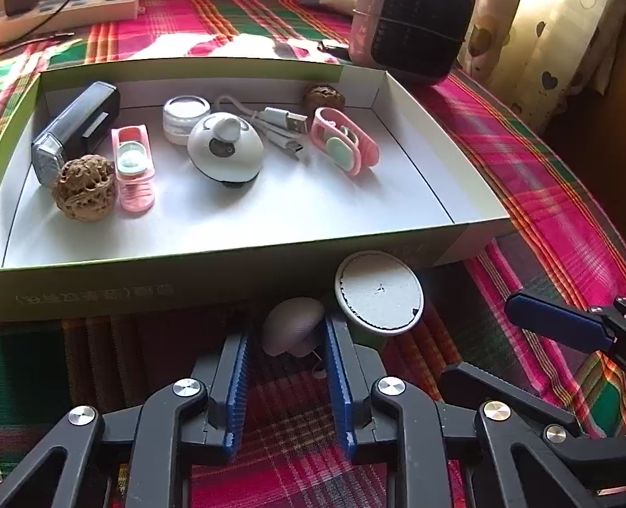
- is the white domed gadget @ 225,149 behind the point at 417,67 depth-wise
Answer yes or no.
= No
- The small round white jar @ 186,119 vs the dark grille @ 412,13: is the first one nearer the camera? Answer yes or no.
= Yes
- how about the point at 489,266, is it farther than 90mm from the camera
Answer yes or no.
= Yes
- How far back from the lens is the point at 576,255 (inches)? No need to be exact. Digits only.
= 9
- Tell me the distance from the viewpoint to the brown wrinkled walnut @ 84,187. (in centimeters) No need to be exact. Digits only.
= 12
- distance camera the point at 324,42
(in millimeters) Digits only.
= 321
